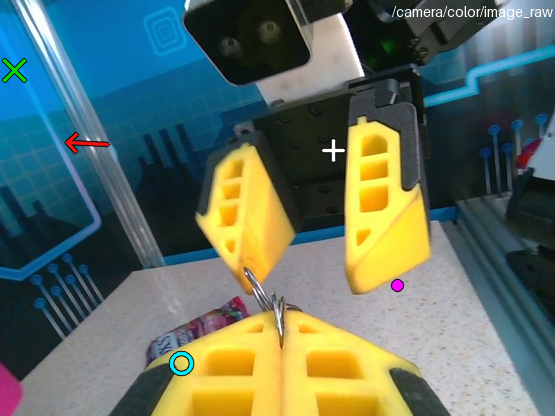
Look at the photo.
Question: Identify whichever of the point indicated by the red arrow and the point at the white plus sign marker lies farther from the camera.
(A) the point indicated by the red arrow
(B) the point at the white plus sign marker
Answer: (A) the point indicated by the red arrow

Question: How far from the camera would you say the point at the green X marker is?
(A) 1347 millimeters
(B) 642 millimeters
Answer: (B) 642 millimeters

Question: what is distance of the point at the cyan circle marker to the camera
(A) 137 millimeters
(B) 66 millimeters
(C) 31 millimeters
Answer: (B) 66 millimeters

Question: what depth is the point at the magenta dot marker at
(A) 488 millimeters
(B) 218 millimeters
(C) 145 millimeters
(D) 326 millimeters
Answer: (A) 488 millimeters

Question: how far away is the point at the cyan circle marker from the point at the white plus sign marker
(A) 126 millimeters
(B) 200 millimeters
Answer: (A) 126 millimeters

